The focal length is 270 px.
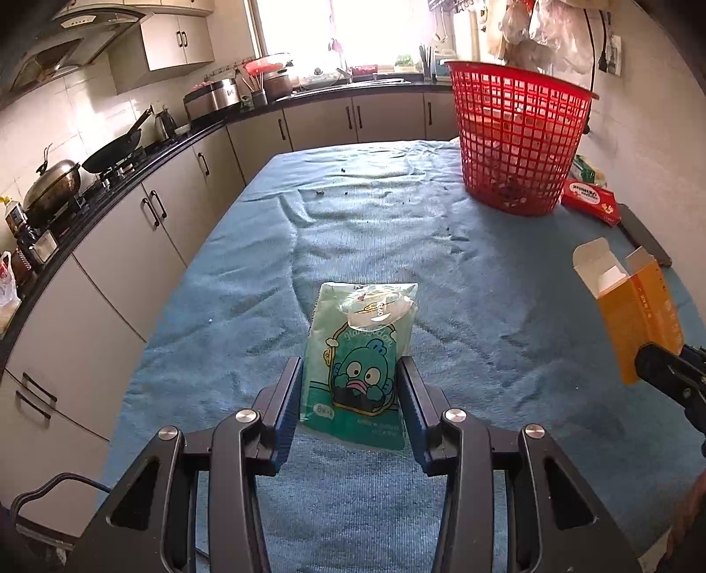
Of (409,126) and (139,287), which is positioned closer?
(139,287)

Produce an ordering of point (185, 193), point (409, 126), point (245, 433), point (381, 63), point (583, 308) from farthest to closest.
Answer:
point (381, 63) > point (409, 126) > point (185, 193) > point (583, 308) > point (245, 433)

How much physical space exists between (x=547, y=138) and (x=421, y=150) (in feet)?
0.971

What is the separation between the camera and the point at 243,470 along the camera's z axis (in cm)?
5.4

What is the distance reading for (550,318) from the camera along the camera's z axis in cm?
18.3

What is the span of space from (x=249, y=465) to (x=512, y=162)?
1.109ft

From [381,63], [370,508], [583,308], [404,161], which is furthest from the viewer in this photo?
[381,63]

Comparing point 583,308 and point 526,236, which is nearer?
point 583,308

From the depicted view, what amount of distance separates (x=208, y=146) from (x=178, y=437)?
1447 mm

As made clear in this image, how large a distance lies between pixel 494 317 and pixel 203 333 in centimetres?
24.5

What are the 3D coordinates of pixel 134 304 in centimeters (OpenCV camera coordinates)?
(-73.7, 3.6, 70.5)

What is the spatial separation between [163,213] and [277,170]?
2.290 ft

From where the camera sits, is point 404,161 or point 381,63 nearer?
point 404,161

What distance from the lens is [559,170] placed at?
22.5cm

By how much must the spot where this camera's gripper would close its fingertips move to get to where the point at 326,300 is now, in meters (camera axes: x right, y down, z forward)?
(-0.012, -0.032, 0.000)

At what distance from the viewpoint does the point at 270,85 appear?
4.097ft

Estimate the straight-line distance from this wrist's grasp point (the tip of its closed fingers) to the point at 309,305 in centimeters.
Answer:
10.2

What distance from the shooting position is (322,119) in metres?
1.202

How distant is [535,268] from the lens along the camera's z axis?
222mm

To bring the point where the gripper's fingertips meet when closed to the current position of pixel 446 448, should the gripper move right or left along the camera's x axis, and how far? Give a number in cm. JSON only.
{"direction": "right", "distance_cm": 2.8}

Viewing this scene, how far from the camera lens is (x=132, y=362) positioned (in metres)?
0.672

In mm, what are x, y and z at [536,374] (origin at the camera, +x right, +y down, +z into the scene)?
(131, 57, 154)

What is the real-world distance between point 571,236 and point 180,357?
44.3 centimetres

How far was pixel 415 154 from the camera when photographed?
1.463 ft

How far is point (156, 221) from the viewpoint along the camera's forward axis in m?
0.805

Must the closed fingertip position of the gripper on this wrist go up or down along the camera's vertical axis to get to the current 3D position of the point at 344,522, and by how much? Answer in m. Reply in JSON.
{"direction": "down", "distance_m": 0.090}

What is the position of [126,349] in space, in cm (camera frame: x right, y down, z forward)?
(-74.1, 18.3, 65.2)
